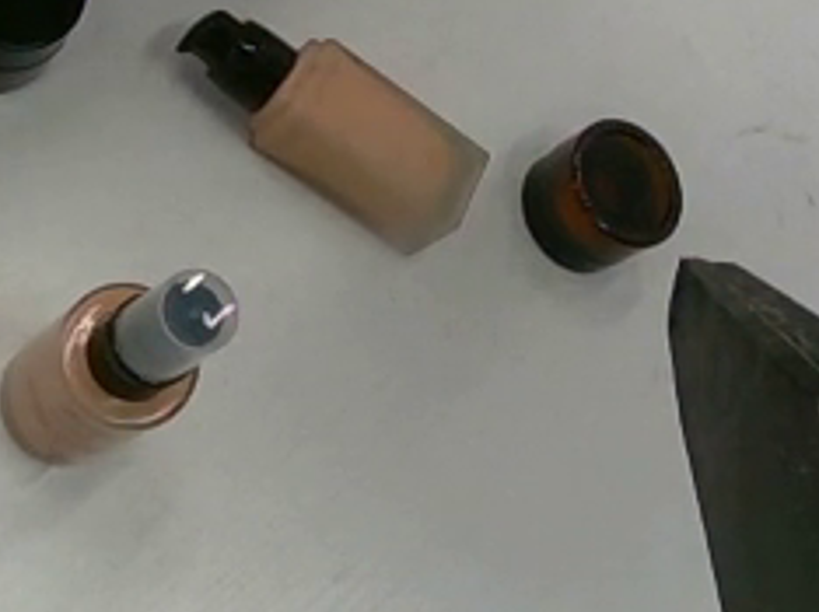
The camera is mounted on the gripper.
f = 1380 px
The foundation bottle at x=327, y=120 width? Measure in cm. Best guess: 4.0 centimeters.
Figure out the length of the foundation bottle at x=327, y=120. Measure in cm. 10.0 centimeters, roughly.
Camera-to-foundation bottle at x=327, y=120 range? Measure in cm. Depth: 41.5 centimeters.
